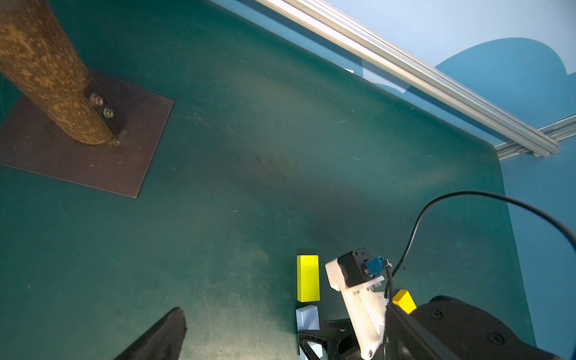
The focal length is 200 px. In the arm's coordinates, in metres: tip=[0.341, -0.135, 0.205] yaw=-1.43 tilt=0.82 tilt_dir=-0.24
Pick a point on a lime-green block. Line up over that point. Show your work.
Lime-green block: at (307, 277)
Spot straight below the gripper: (232, 270)
Error right in the image: about 0.103 m
Error up in the image: about -0.012 m
Image right, in the arm's axes = (cos(yaw), sin(yaw)) = (cos(-1.43), sin(-1.43)) = (0.140, -0.990)
Image up, in the arm's axes = (-sin(yaw), cos(yaw)) = (0.990, 0.140)
Move = error right * image right + error up * image up = 0.103 * (0.140, -0.990) + (-0.012) * (0.990, 0.140) = (0.003, -0.104) m
Target = tip + move = (0.341, -0.135) + (0.003, -0.104) = (0.344, -0.239) m
Length of the move = sqrt(0.003^2 + (-0.104)^2) = 0.104 m
Lined up already (within 0.02 m)? 0.104 >= 0.02, so no
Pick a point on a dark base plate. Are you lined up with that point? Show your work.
Dark base plate: at (77, 156)
Spot straight below the gripper: (232, 270)
Error right in the image: about -0.183 m
Error up in the image: about 0.122 m
Image right, in the arm's axes = (cos(yaw), sin(yaw)) = (cos(-1.43), sin(-1.43)) = (0.140, -0.990)
Image up, in the arm's axes = (-sin(yaw), cos(yaw)) = (0.990, 0.140)
Move = error right * image right + error up * image up = -0.183 * (0.140, -0.990) + 0.122 * (0.990, 0.140) = (0.095, 0.198) m
Target = tip + move = (0.341, -0.135) + (0.095, 0.198) = (0.436, 0.063) m
Length of the move = sqrt(0.095^2 + 0.198^2) = 0.220 m
Lined up (within 0.02 m)? 0.220 >= 0.02, so no
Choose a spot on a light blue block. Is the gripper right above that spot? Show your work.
Light blue block: at (307, 316)
Spot straight below the gripper: (232, 270)
Error right in the image: about 0.103 m
Error up in the image: about -0.057 m
Image right, in the arm's axes = (cos(yaw), sin(yaw)) = (cos(-1.43), sin(-1.43)) = (0.140, -0.990)
Image up, in the arm's axes = (-sin(yaw), cos(yaw)) = (0.990, 0.140)
Move = error right * image right + error up * image up = 0.103 * (0.140, -0.990) + (-0.057) * (0.990, 0.140) = (-0.042, -0.110) m
Target = tip + move = (0.341, -0.135) + (-0.042, -0.110) = (0.299, -0.245) m
Length of the move = sqrt((-0.042)^2 + (-0.110)^2) = 0.118 m
Lined up (within 0.02 m)? 0.118 >= 0.02, so no
